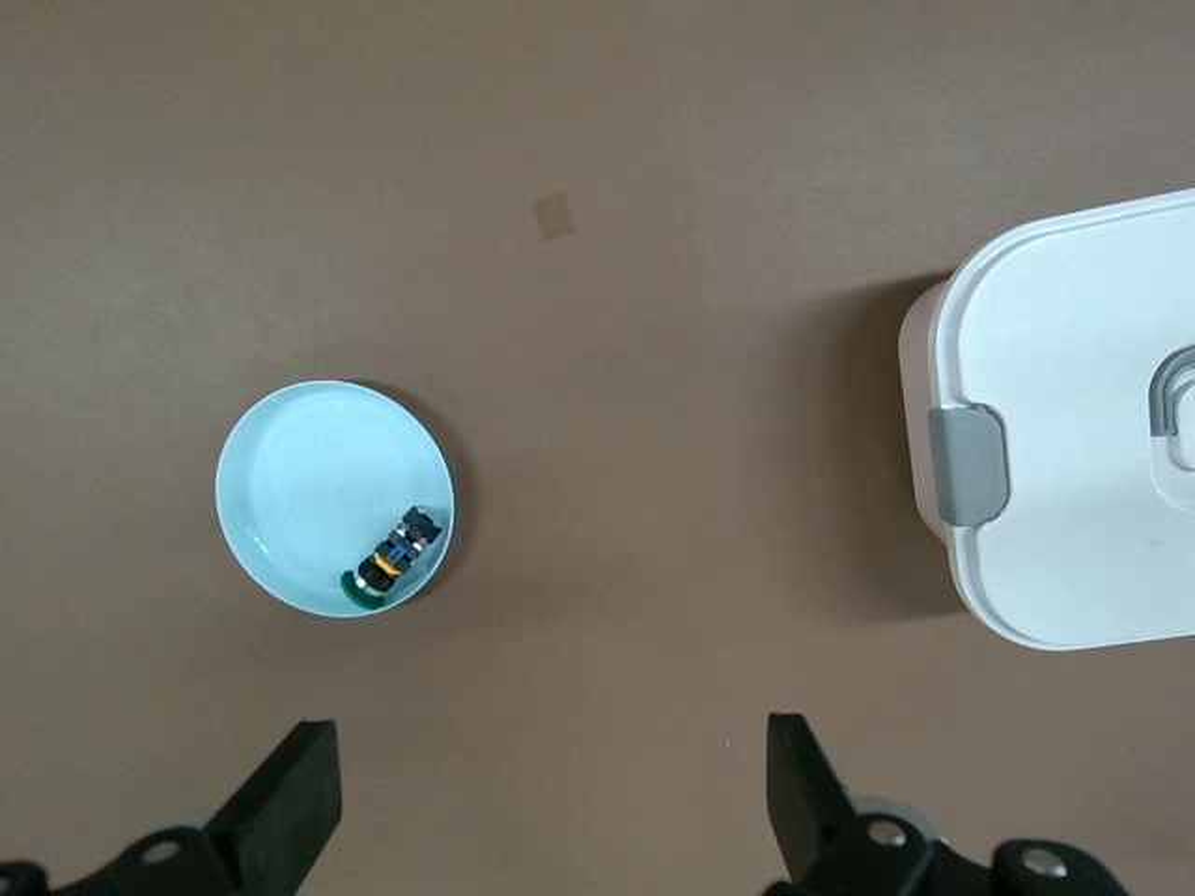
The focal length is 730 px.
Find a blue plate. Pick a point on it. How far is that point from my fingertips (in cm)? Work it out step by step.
Where the fingertips would meet: at (558, 729), depth ≈ 16.4 cm
Blue plate: at (325, 462), depth ≈ 56.4 cm
Ahead = object depth - fingertip depth = 56.4 - 16.4 = 40.0 cm
Right of the fingertips ≈ -20.7 cm
Down from the fingertips ≈ -5.8 cm
Total distance = √(ahead² + right² + down²) = √(40.0² + (-20.7)² + (-5.8)²) = 45.4 cm
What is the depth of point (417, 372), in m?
0.55
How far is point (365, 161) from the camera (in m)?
0.52
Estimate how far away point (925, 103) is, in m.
0.50
